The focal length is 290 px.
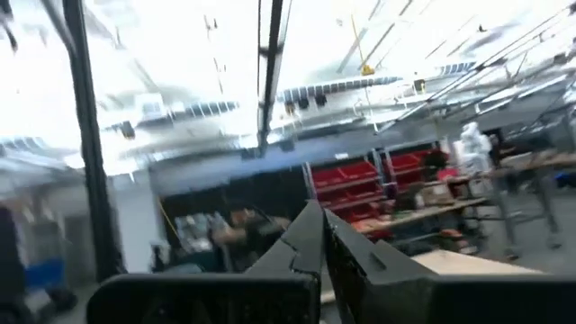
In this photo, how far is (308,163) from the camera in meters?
4.95

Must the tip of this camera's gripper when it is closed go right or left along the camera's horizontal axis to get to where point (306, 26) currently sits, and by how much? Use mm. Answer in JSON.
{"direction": "right", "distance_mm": 188}

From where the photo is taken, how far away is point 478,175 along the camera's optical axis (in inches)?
128.64

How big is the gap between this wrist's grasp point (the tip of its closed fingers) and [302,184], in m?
4.78

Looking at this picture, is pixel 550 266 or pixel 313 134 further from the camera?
pixel 313 134

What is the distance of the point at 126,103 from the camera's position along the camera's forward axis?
384.4 centimetres

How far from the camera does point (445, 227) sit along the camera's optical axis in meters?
3.59

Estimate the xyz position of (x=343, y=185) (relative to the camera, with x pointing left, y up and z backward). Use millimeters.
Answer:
(-871, -350, -4712)

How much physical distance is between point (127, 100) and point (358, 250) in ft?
14.38

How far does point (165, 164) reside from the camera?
4.85 meters

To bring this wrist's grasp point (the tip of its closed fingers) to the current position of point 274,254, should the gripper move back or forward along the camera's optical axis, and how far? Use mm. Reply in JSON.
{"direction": "back", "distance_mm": 42}

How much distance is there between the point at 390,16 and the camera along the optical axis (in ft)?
11.59

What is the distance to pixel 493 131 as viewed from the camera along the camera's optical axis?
5.12 meters

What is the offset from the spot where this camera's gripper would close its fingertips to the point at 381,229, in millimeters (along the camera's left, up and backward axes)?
(-941, -654, -2910)

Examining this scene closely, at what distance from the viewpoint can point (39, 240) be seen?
365.0 cm

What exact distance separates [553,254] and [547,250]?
0.427 ft

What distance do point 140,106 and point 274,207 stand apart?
247.9cm

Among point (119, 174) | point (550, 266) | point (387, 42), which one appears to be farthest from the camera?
point (119, 174)

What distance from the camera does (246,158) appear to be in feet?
16.33

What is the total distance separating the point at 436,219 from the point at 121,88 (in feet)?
14.03

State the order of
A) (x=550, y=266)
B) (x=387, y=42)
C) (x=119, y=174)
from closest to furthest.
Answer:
(x=550, y=266)
(x=387, y=42)
(x=119, y=174)

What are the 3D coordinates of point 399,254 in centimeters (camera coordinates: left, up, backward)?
(-2.5, -2.1, -6.7)

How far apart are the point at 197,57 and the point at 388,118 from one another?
3.36m

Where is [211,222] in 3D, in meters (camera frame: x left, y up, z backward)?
(0.773, -0.580, -2.888)

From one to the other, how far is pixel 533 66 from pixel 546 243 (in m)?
3.37

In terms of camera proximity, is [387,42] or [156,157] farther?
[156,157]

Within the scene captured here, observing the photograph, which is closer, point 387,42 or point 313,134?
point 387,42
